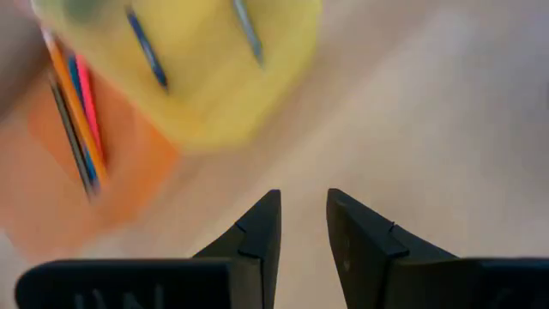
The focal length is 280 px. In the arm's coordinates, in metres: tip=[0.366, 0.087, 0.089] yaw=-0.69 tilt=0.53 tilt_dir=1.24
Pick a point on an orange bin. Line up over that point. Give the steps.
Orange bin: pixel (59, 163)
Going straight down, the gripper lands at: (318, 202)
Gap right in the image ≈ -0.239 m
Gap up in the image ≈ 0.035 m
Image right, in the arm's axes = (cos(yaw), sin(yaw)) = (cos(-0.69), sin(-0.69)) = (0.771, -0.637)
Image up, in the arm's axes = (-sin(yaw), cos(yaw)) = (0.637, 0.771)
Move = gap right × image right + gap up × image up = -0.239 × (0.771, -0.637) + 0.035 × (0.637, 0.771) = (-0.162, 0.179) m
New position = tip + move = (0.366, 0.087) + (-0.162, 0.179) = (0.204, 0.266) m
Length of the move = √((-0.162)² + 0.179²) = 0.241 m
Lined up before the move (within 0.02 m)? 0.241 ≥ 0.02, so no
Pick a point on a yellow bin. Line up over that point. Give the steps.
Yellow bin: pixel (190, 59)
Going straight down, the gripper lands at: (318, 202)
Gap right in the image ≈ -0.106 m
Gap up in the image ≈ 0.120 m
Image right, in the arm's axes = (cos(yaw), sin(yaw)) = (cos(-0.69), sin(-0.69)) = (0.771, -0.637)
Image up, in the arm's axes = (-sin(yaw), cos(yaw)) = (0.637, 0.771)
Move = gap right × image right + gap up × image up = -0.106 × (0.771, -0.637) + 0.120 × (0.637, 0.771) = (-0.005, 0.160) m
New position = tip + move = (0.366, 0.087) + (-0.005, 0.160) = (0.361, 0.247) m
Length of the move = √((-0.005)² + 0.160²) = 0.160 m
Lined up before the move (within 0.02 m)? 0.160 ≥ 0.02, so no
